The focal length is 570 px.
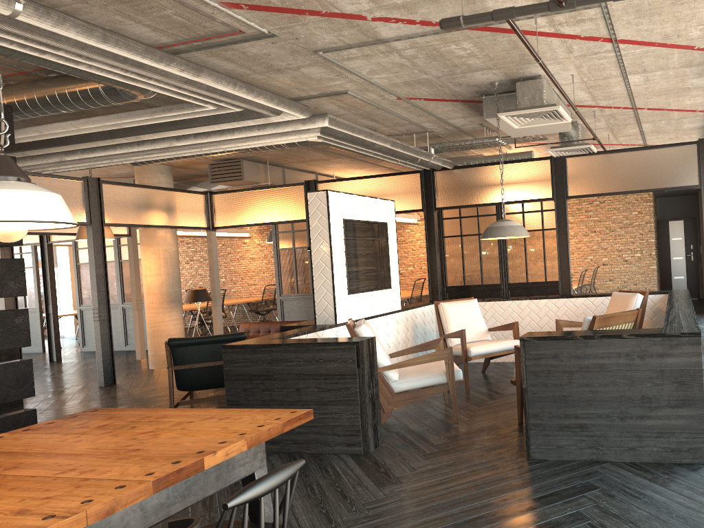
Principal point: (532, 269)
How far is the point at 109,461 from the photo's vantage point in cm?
183

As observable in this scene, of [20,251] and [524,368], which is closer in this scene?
[524,368]

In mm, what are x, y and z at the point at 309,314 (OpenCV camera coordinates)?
(-3997, 800, 10226)

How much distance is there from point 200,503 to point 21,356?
22.8 feet

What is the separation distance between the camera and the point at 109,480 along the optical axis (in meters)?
1.65

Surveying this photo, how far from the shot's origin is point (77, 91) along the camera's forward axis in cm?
440

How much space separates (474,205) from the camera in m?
8.26

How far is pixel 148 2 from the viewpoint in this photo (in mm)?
3590

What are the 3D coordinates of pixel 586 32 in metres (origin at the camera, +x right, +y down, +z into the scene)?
(0.41, -1.88, 4.53)

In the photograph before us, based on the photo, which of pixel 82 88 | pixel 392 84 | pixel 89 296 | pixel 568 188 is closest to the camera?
pixel 82 88

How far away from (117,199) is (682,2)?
781cm

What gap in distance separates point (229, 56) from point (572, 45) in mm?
2771

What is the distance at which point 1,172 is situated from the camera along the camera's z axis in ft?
5.75

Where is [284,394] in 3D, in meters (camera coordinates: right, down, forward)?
(-1.85, 0.94, 4.28)

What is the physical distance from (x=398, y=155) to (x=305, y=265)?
4.17 metres

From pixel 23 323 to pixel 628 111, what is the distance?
20.6 ft

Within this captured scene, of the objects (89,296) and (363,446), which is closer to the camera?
(363,446)

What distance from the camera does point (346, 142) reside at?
6.26 m

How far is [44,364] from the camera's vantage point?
10.0 metres

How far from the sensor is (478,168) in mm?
8256

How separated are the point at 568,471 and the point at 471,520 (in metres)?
0.80

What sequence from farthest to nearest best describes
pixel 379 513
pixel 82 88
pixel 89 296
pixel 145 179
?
pixel 89 296 → pixel 145 179 → pixel 82 88 → pixel 379 513

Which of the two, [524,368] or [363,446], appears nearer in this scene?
[524,368]
